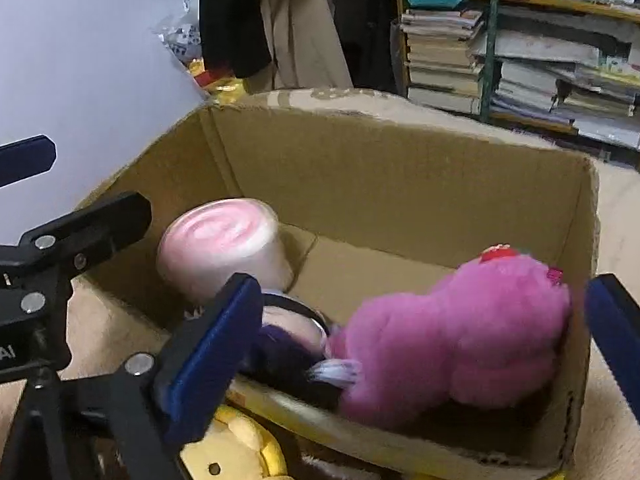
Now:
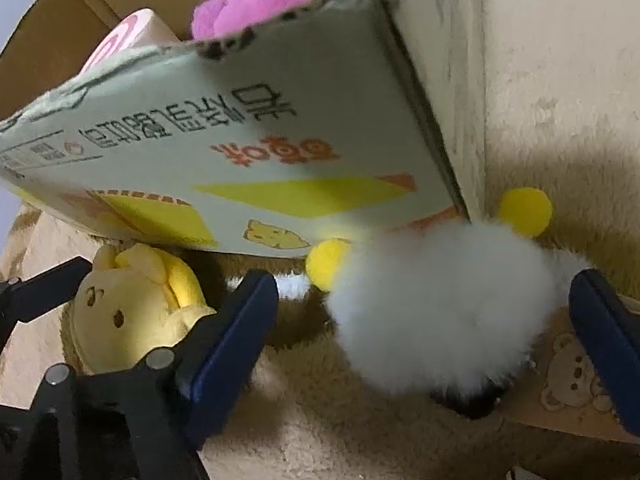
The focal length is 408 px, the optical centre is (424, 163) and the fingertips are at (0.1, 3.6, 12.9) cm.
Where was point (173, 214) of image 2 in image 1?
[296, 420]
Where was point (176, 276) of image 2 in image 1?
[269, 448]
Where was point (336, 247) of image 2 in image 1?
out of view
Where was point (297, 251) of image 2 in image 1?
[384, 465]
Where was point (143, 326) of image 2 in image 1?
out of view
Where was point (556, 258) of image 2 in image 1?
out of view
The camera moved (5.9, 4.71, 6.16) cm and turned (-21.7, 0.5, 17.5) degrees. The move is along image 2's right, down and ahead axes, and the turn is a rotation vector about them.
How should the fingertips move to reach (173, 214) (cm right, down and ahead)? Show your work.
Match in image 1: (296, 420)
Lens distortion: too large to triangulate
Depth by eye ≈ 11.3 cm
Right of the camera ≈ -8.1 cm
Down from the camera ≈ 1.6 cm
From the fingertips = (right, down, depth) − fingertips = (-8.1, 1.6, 11.3) − (0.1, 3.6, 12.9) = (-8.2, -2.0, -1.6) cm
Between the fingers? no
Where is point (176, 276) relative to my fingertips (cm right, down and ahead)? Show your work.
Match in image 1: (269, 448)
Lens distortion: too large to triangulate
Depth by eye ≈ 13.7 cm
Right of the camera ≈ -9.9 cm
Down from the camera ≈ 4.5 cm
From the fingertips = (right, down, depth) − fingertips = (-9.9, 4.5, 13.7) − (0.1, 3.6, 12.9) = (-10.0, 0.9, 0.8) cm
Between the fingers? no
